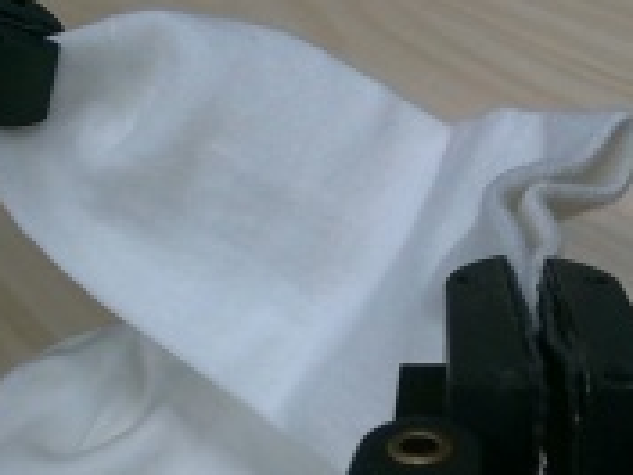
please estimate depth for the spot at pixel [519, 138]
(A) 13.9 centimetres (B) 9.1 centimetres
(A)
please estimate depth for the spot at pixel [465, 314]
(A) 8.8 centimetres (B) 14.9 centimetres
(A)
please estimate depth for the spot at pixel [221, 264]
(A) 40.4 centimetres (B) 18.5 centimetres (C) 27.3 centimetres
(B)
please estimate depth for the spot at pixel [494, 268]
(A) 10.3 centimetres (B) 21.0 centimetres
(A)
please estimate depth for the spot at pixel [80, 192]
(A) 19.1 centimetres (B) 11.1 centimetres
(A)
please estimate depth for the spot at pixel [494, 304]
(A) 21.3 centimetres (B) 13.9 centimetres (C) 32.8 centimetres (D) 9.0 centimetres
(D)
